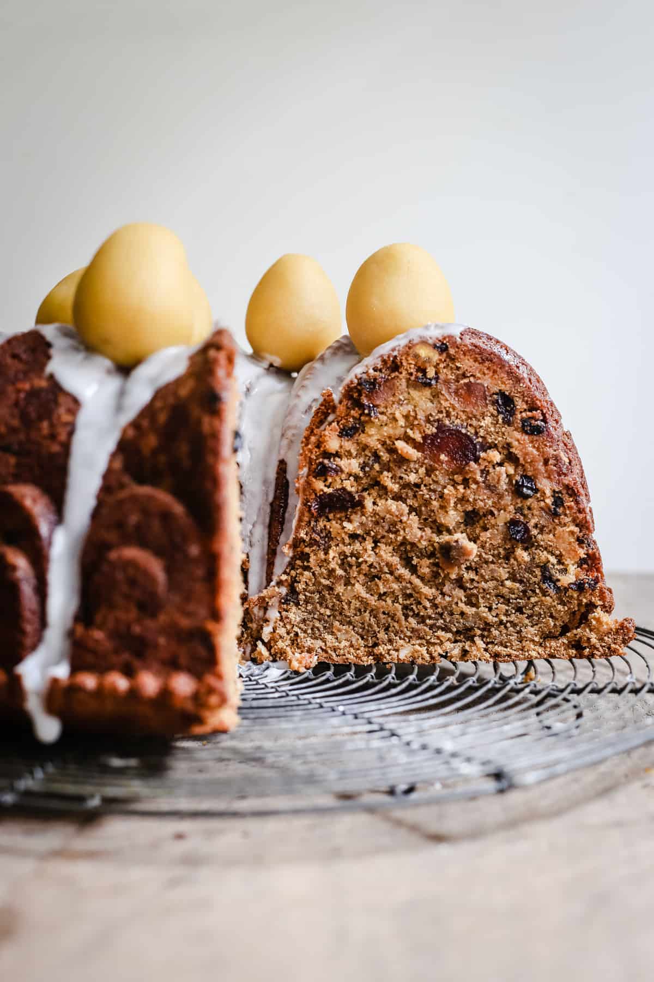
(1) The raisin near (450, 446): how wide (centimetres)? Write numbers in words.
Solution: one centimetre
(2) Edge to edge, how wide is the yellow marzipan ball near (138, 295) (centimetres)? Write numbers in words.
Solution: three centimetres
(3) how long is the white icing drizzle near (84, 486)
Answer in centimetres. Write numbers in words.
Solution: eight centimetres
